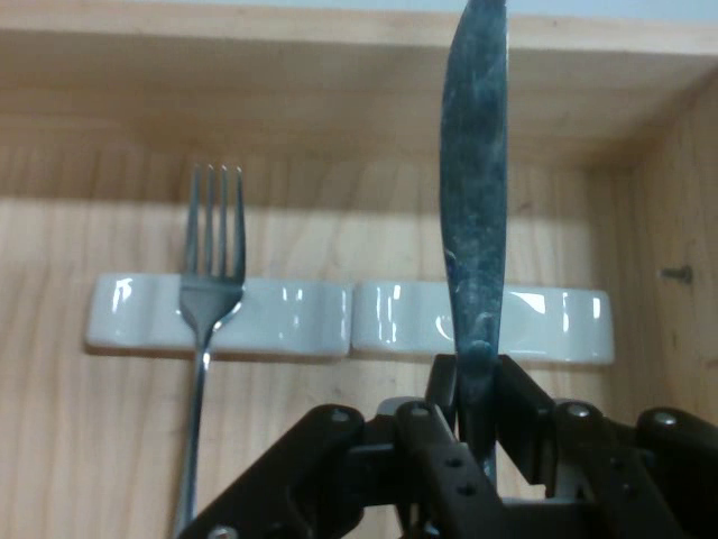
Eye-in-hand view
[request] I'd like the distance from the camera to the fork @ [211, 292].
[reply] Roughly 296 millimetres.
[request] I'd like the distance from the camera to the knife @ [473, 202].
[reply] Roughly 173 millimetres.
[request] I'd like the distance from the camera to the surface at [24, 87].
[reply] Roughly 285 millimetres.
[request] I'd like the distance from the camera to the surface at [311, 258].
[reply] Roughly 318 millimetres.
